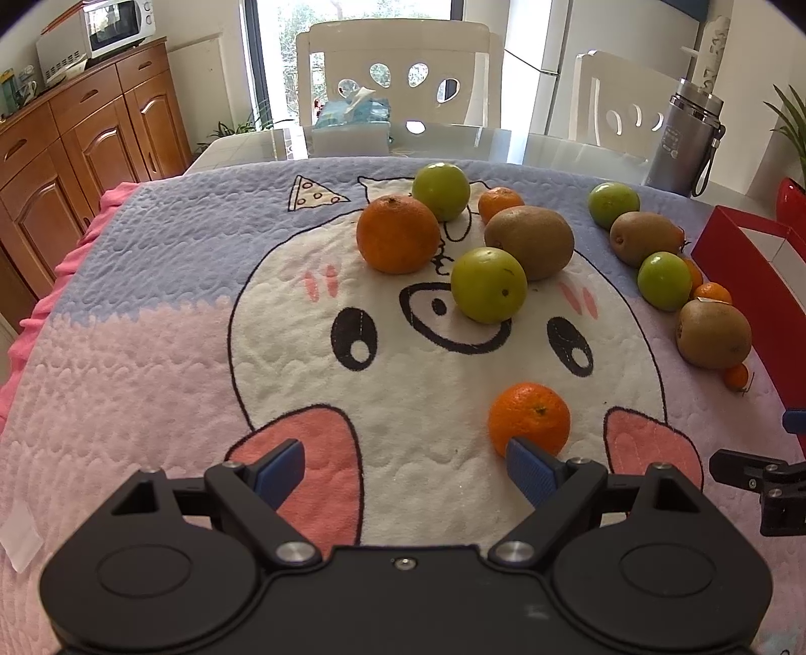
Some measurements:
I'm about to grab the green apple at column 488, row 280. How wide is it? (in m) It measures about 0.046 meters.
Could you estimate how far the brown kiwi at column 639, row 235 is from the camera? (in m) Depth: 0.256 meters.
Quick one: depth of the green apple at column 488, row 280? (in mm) I'd say 211 millimeters.
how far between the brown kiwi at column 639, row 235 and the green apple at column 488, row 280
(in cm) It's about 16.3 centimeters.
